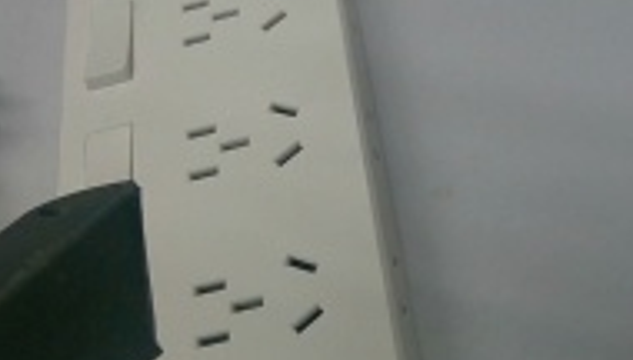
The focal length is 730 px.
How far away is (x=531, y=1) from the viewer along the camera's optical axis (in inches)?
8.67

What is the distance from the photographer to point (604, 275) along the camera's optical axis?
0.592ft

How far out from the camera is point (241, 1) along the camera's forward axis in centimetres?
22.0

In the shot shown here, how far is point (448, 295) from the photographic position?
191 mm

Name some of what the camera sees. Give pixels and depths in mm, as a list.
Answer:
- power strip (244, 261): 184 mm

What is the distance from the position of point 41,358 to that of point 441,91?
0.162 meters

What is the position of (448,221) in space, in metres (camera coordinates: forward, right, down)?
(0.199, 0.037, 0.012)

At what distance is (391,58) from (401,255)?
0.065 meters

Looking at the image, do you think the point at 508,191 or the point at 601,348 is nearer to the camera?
the point at 601,348

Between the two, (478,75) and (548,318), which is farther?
(478,75)

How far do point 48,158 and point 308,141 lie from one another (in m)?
0.099

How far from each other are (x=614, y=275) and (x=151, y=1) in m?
0.158

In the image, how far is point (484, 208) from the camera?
19.8cm

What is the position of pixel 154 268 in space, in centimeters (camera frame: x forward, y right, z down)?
(19.0, -3.9, 2.2)

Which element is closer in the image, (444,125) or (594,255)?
(594,255)

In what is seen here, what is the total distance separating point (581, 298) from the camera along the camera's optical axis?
0.591ft

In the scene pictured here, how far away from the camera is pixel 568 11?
0.215 metres

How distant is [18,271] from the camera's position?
7.4cm
